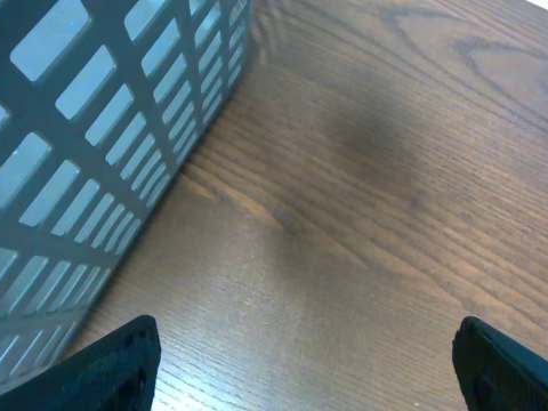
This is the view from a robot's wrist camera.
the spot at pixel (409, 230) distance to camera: 12 inches.
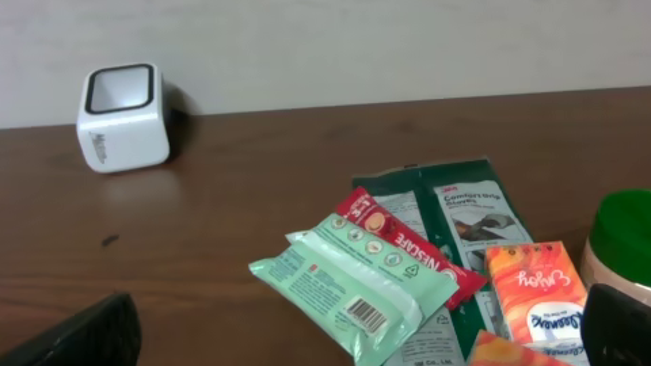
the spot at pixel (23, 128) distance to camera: 25 inches.
